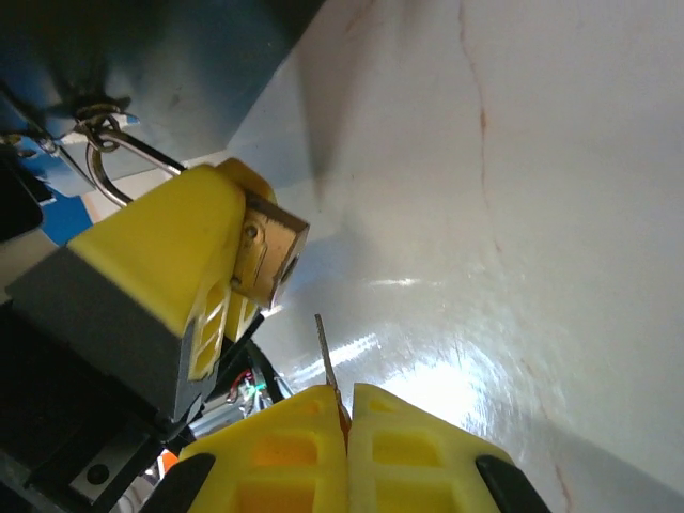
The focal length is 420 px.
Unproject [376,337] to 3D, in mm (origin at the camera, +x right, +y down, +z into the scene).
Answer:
(13, 29, 146)

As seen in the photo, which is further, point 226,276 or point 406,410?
point 226,276

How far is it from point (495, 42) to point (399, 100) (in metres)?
0.028

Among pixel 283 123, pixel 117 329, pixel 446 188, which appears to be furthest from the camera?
pixel 283 123

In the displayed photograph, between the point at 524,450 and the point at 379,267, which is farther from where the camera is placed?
the point at 379,267

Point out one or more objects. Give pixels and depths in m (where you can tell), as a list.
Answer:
- padlock (270, 249): 0.113 m
- key (325, 353)

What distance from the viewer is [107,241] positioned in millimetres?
99

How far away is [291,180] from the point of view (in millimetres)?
164

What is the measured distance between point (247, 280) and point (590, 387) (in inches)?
3.37

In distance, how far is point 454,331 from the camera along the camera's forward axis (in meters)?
0.101

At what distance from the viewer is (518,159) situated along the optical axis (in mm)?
67

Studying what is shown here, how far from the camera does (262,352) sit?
0.406 m

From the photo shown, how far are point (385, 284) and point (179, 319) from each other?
0.192 ft

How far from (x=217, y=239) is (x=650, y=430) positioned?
0.093 metres

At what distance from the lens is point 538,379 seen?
0.082 metres

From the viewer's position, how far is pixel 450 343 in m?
0.105

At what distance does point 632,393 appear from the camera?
6.4cm

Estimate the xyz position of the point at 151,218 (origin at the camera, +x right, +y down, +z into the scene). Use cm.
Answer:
(-4.6, -0.9, 10.1)
